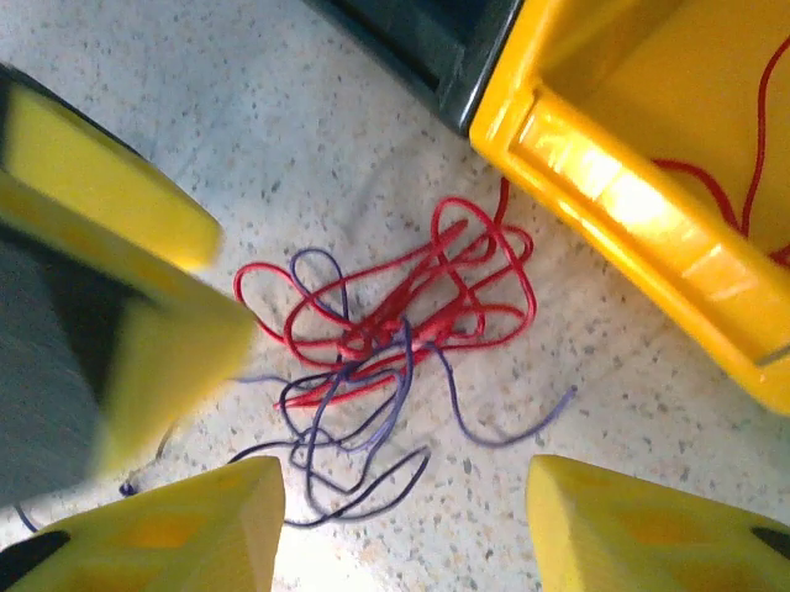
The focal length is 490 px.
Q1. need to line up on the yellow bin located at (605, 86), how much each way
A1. 2.9 inches right; 2.6 inches up

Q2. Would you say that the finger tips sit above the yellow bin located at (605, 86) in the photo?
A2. no

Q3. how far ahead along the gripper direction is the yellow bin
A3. around 4.7 inches

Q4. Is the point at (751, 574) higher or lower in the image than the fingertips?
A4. lower

